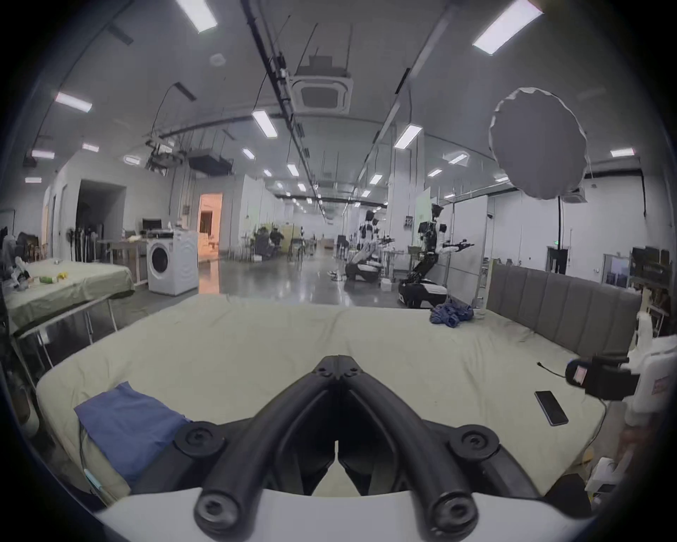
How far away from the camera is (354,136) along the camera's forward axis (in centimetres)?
660.2

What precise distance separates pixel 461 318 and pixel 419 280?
1.886m

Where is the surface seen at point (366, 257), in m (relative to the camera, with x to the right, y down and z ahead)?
(0.628, -0.333, 4.493)

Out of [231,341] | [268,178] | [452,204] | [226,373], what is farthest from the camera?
[268,178]

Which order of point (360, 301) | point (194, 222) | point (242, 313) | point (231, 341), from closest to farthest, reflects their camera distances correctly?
1. point (231, 341)
2. point (242, 313)
3. point (360, 301)
4. point (194, 222)

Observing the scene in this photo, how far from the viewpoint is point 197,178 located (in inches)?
239.04

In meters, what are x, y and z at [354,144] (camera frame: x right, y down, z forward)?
(0.671, -5.189, 7.096)

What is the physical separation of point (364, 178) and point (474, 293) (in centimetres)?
718.3

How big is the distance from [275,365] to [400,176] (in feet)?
22.685

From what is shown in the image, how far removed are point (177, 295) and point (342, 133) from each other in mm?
7467

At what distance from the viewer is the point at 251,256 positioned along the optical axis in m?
6.157

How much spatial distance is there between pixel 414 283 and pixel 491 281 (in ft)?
5.017

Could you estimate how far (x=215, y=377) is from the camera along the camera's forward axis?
1.334 feet

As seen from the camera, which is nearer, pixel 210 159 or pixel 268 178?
pixel 210 159

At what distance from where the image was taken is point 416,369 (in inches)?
21.28

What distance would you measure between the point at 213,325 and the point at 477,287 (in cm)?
323.0

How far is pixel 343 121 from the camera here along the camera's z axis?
582.0cm

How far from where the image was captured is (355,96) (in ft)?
14.398

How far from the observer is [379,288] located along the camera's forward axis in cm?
386.6

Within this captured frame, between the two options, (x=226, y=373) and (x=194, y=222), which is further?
(x=194, y=222)

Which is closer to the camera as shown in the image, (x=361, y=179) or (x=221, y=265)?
(x=221, y=265)

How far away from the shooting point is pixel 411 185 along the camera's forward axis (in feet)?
19.814

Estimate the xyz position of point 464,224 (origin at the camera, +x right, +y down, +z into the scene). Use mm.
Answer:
(2177, -812, 2948)
